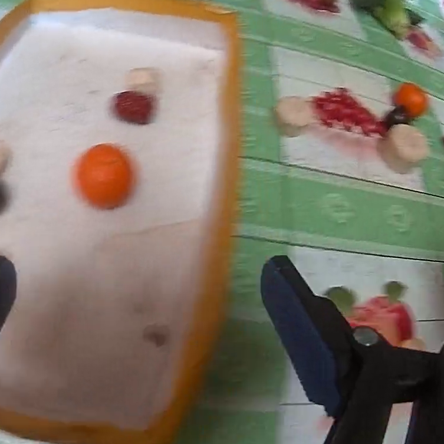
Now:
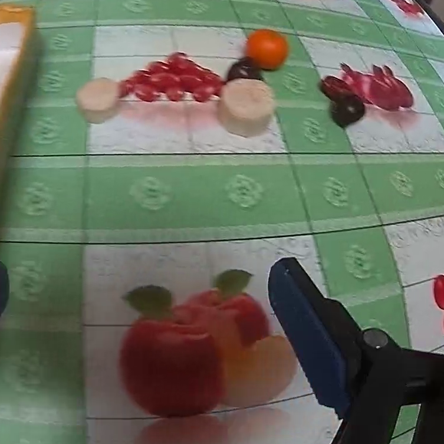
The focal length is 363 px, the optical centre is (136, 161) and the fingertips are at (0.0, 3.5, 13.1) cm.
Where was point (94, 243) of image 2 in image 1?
[297, 244]
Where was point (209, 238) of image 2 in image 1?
[379, 253]
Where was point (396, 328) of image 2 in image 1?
out of view
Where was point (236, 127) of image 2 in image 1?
[396, 165]
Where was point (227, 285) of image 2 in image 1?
[391, 293]
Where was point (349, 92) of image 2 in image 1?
out of view
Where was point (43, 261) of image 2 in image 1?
[254, 255]
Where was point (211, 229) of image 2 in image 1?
[380, 246]
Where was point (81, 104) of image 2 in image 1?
[280, 116]
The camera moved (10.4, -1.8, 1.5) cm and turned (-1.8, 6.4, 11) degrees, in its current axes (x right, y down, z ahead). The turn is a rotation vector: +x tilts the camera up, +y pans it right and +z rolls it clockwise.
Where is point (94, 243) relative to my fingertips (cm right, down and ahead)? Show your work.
In image 1: (297, 244)
Lens distortion: too large to triangulate
Estimated depth ≈ 19.4 cm
Right of the camera = (x - centre x) × depth / focal length = (94 - 136) × 19.4 / 363 = -2.2 cm
Down from the camera = (y - centre y) × depth / focal length = (243 - 161) × 19.4 / 363 = 4.4 cm
Offset = (right, down, depth) - fingertips = (-2.2, 4.4, 19.4) - (0.0, 3.5, 13.1) = (-2.2, 0.9, 6.3) cm
Would the fingertips close on that exact spot? no
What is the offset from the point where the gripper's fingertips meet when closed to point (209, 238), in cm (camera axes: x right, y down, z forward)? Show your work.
In image 1: (379, 253)
Lens distortion: too large to triangulate
Estimated depth ≈ 19.7 cm
Right of the camera ≈ 4.1 cm
Down from the camera ≈ 4.3 cm
Offset = (right, down, depth) - fingertips = (4.1, 4.3, 19.7) - (0.0, 3.5, 13.1) = (4.1, 0.8, 6.6) cm
Would the fingertips close on that exact spot? no
